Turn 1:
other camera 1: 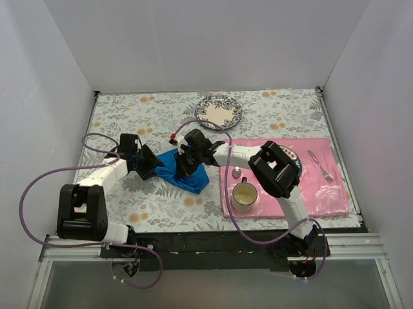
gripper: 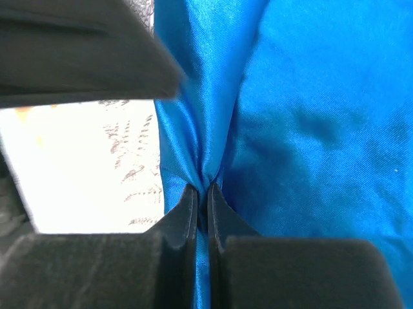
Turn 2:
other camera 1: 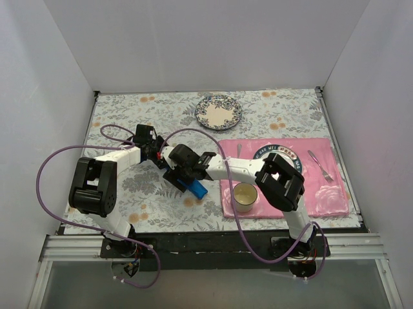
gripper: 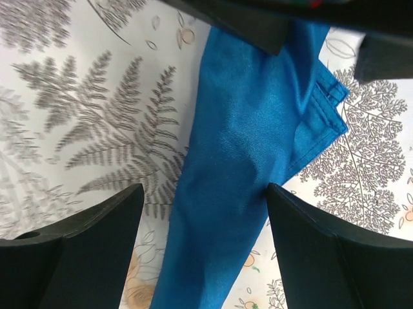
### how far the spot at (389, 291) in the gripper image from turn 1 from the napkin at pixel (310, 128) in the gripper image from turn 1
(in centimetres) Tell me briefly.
Best guess: 10.4 cm.

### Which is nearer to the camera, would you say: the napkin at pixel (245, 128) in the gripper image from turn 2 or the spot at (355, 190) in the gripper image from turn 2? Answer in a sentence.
The napkin at pixel (245, 128) in the gripper image from turn 2 is nearer the lens.

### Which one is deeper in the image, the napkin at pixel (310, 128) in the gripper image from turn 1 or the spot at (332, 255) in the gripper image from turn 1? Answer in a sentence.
I think the napkin at pixel (310, 128) in the gripper image from turn 1.

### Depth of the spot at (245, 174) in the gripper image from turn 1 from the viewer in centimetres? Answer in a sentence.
It's roughly 14.4 cm from the lens.

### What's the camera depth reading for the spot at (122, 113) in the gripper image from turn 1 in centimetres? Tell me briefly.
Somewhere near 19.1 cm.

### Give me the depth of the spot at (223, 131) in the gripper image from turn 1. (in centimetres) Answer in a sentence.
Its depth is about 13.5 cm.

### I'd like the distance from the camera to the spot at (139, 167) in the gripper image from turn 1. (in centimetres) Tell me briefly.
Estimated at 18.9 cm.

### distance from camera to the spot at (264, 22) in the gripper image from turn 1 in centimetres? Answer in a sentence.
I'd say 12.8 cm.

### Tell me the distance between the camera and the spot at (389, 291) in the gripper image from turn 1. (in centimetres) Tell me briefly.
3.0 cm.

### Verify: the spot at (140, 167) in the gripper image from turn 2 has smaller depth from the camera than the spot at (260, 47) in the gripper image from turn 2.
No.

